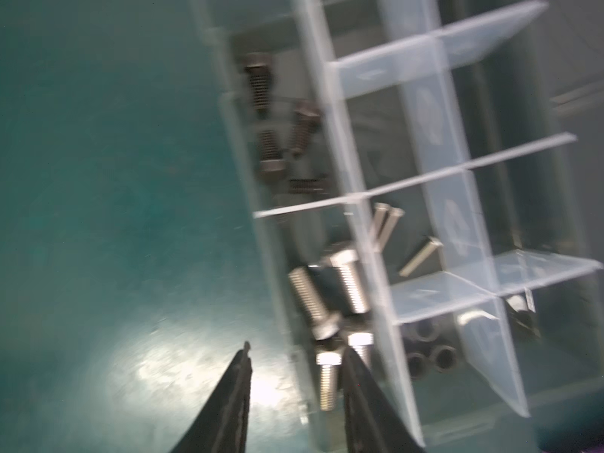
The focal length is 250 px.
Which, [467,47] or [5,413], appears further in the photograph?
[5,413]

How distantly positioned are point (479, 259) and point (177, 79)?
0.256m

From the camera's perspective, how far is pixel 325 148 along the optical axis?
8.02 inches

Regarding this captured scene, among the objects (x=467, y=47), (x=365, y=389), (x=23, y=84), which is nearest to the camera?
(x=365, y=389)

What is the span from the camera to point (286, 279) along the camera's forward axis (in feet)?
0.689

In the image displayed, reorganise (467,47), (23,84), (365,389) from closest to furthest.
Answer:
(365,389) → (467,47) → (23,84)

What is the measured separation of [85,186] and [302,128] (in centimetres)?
18.5

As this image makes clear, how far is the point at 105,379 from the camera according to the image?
0.212 meters

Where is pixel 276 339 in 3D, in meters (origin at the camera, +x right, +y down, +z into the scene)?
(-0.021, 0.087, 0.213)

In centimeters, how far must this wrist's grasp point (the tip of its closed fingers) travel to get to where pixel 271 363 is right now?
13.4

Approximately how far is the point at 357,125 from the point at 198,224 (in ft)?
0.487

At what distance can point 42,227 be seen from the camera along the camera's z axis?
8.04 inches

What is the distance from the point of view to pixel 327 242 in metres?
0.208

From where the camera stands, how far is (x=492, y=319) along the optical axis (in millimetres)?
172

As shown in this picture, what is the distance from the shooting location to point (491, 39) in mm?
169

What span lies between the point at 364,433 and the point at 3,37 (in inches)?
13.84

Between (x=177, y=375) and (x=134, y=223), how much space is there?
12.4cm

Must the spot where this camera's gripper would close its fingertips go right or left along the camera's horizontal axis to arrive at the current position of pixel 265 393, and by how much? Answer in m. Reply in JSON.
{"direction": "left", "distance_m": 0.026}

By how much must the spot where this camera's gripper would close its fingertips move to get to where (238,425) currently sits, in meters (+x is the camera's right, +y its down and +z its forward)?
(-0.014, 0.008, -0.019)

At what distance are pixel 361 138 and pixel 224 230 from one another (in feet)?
0.430

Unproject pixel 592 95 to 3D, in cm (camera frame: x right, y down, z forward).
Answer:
(22.9, -9.7, 20.7)

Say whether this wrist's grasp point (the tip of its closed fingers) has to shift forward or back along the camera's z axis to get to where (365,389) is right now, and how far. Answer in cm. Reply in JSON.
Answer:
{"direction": "back", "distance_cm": 2.1}

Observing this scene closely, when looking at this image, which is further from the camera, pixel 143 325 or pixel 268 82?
pixel 143 325

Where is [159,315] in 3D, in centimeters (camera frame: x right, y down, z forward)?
(-11.9, 6.9, 21.0)

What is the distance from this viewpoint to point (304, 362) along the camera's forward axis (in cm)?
21.5

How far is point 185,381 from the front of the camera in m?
0.213
